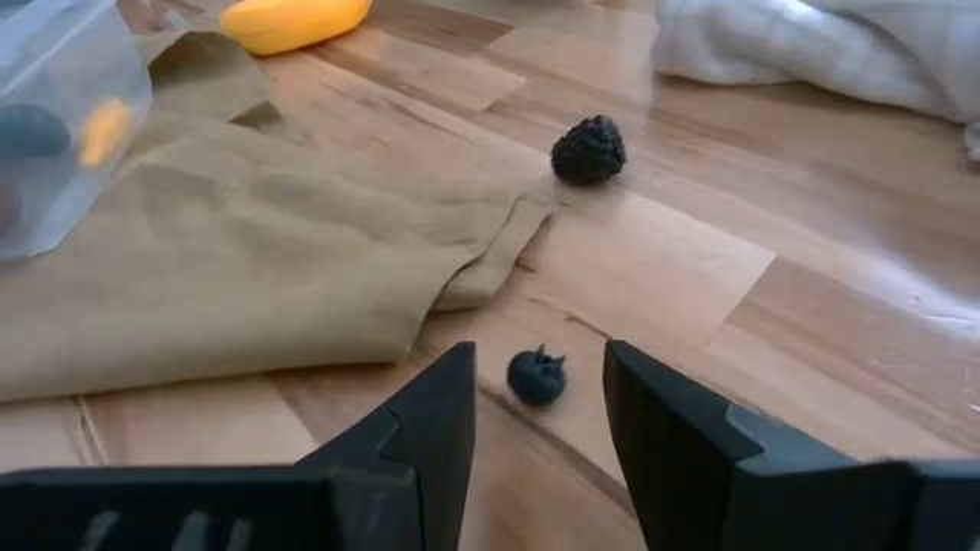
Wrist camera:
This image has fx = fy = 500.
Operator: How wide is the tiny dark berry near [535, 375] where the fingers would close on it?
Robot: 15 millimeters
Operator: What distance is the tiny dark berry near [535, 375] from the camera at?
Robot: 125 millimeters
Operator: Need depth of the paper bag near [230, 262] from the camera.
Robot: 180 millimeters
